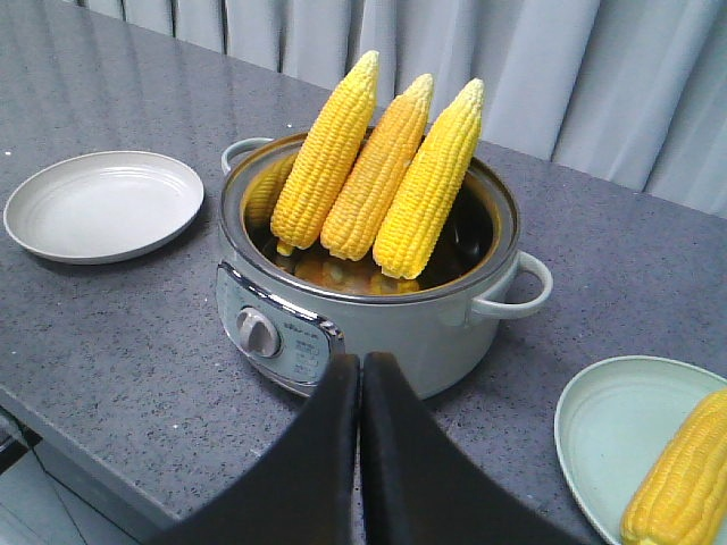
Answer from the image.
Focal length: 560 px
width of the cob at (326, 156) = 47 mm
